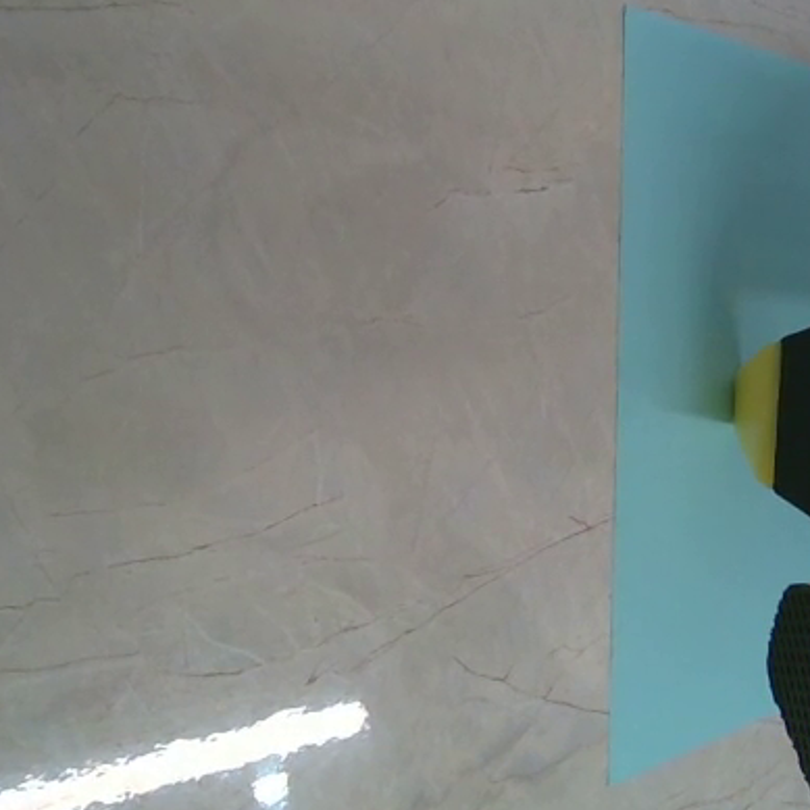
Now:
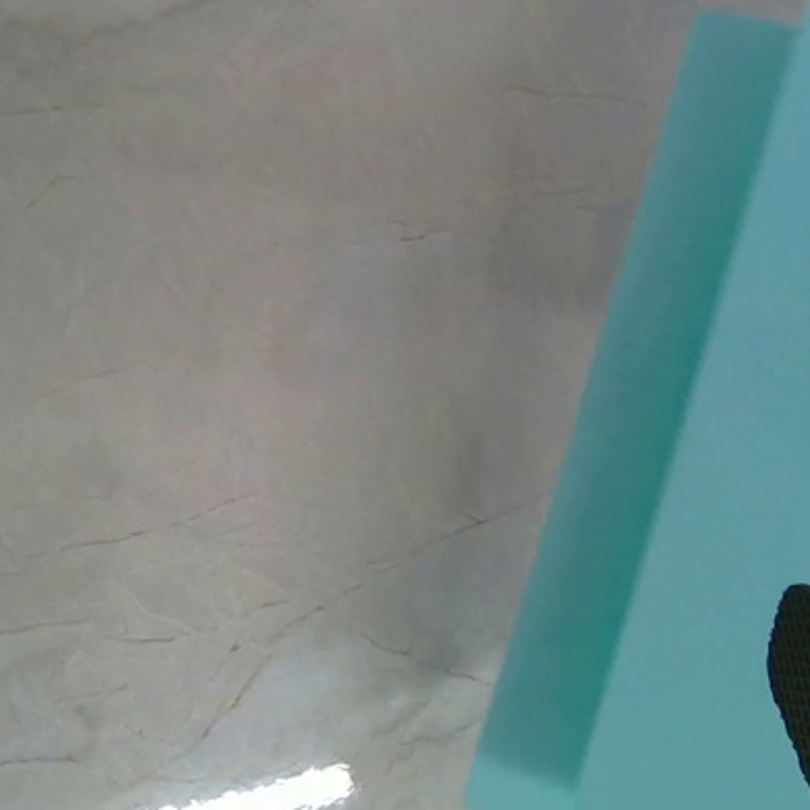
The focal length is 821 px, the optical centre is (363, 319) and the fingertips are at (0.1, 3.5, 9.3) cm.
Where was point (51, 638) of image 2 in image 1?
[96, 674]
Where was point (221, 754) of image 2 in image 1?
[292, 803]
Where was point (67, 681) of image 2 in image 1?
[115, 725]
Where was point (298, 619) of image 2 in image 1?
[385, 644]
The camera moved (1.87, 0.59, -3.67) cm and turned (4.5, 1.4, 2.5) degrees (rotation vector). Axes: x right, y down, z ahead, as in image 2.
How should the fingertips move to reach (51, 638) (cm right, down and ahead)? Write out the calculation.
Same point in image 1: (96, 674)
Lens distortion: small
With the camera's turn undone = (96, 674) rotated by (-4.5, -1.4, -2.5) degrees = (81, 769)
Shift in y = 769 - 638 = 131 px
Pixels from centre = 769 - 319 = 450 px
Depth = (focal length × move down - pixels from centre × move ahead) / shift = (821 × 0.59 - 450 × (-3.67)) / 131 = (484.39 - (-1651.5)) / 131 = 2135.89 / 131 = 16.3 cm
Right of the camera = (x - centre x) × depth / focal length = (51 - 363) × 16.3 / 821 = -6.2 cm
Down from the camera = (y - centre y) × depth / focal length = (638 - 319) × 16.3 / 821 = 6.3 cm
From the fingertips = (right, down, depth) - fingertips = (-6.2, 6.3, 16.3) - (0.1, 3.5, 9.3) = (-6.3, 2.8, 7.0) cm
If I closed now, would that point be between the fingertips? no
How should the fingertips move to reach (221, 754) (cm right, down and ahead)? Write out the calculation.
Same point in image 1: (292, 803)
Lens distortion: small
With the camera's turn undone = (292, 803) rotated by (-4.5, -1.4, -2.5) degrees = (291, 899)
Shift in y = 899 - 754 = 145 px
Pixels from centre = 899 - 319 = 580 px
Depth = (focal length × move down - pixels from centre × move ahead) / shift = (821 × 0.59 - 580 × (-3.67)) / 145 = (484.39 - (-2128.6)) / 145 = 2612.99 / 145 = 18.0 cm
Right of the camera ≈ -3.1 cm
Down from the camera ≈ 9.7 cm
From the fingertips = (right, down, depth) - fingertips = (-3.1, 9.7, 18.0) - (0.1, 3.5, 9.3) = (-3.2, 6.2, 8.7) cm
If I closed now, would that point be between the fingertips? no
